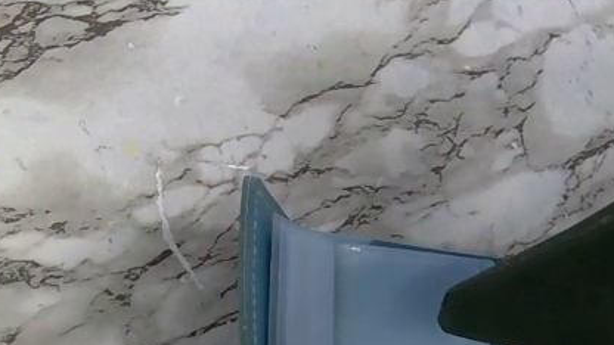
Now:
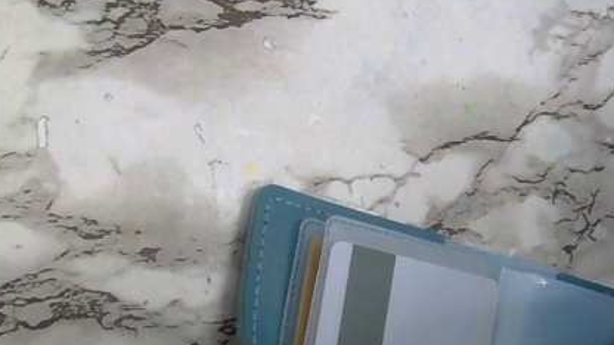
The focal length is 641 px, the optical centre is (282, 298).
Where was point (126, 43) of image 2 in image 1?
[13, 67]
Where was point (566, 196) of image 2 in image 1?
[428, 125]
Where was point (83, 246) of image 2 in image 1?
[6, 229]
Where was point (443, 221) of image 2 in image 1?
[310, 164]
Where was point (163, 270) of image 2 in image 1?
[72, 238]
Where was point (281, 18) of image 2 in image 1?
[139, 21]
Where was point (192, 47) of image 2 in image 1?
[67, 60]
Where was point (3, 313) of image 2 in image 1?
out of view
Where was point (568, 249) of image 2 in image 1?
[437, 170]
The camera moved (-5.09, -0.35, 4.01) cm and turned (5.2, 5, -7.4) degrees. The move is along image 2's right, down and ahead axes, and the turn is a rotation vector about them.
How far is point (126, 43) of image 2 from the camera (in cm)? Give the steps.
In image 1: (13, 67)
Lens distortion: small
With the camera's turn undone = (13, 67) rotated by (-5.2, -5, 7.4) degrees = (-17, 87)
Shift in x = -17 − 126 = -143 px
Pixels from centre = -17 − 282 = -299 px
Depth = (focal length × move right − pixels from centre × move ahead) ÷ shift = (641 × (-5.09) − (-299) × 4.01) ÷ (-143) = (-3262.69 − (-1198.99)) ÷ (-143) = -2063.7 ÷ (-143) = 14.4 cm
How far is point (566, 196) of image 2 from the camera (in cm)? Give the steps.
In image 1: (428, 125)
Lens distortion: small
With the camera's turn undone = (428, 125) rotated by (-5.2, -5, 7.4) degrees = (385, 204)
Shift in x = 385 − 566 = -181 px
Pixels from centre = 385 − 282 = 103 px
Depth = (focal length × move right − pixels from centre × move ahead) ÷ shift = (641 × (-5.09) − 103 × 4.01) ÷ (-181) = (-3262.69 − 413.03) ÷ (-181) = -3675.72 ÷ (-181) = 20.3 cm
